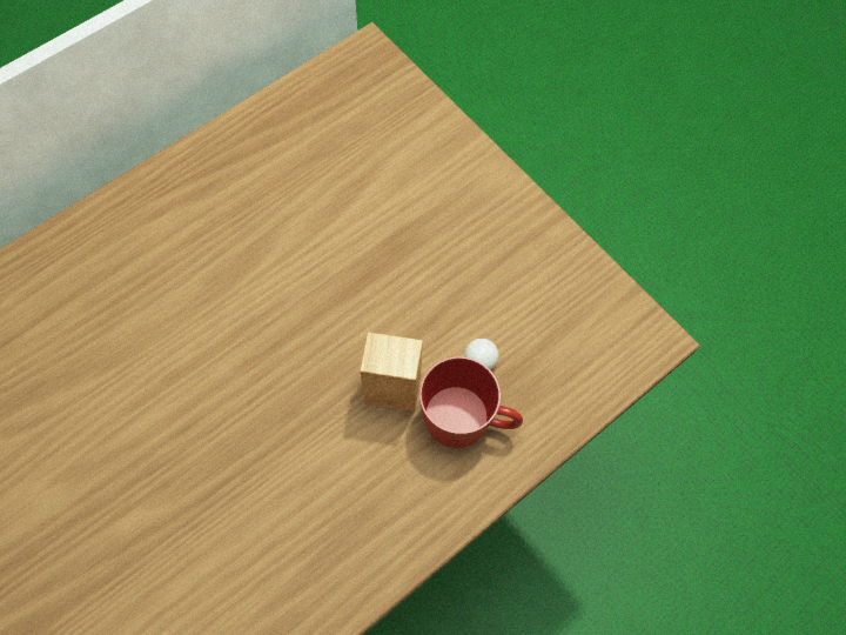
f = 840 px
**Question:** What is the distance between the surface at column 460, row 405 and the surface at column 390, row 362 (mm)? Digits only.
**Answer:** 134

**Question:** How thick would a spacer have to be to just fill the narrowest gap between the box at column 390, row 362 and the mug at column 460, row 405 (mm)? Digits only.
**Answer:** 5

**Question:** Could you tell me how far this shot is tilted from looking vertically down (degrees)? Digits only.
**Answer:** 24

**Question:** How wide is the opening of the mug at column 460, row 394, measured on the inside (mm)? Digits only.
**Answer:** 83

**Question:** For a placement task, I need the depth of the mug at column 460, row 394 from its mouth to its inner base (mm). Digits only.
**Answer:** 79

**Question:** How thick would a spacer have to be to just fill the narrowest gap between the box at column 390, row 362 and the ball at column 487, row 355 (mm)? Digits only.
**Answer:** 53

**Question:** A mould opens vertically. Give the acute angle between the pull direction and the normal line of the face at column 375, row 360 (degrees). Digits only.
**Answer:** 0

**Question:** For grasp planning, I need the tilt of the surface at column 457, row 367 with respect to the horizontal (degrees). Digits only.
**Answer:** 86

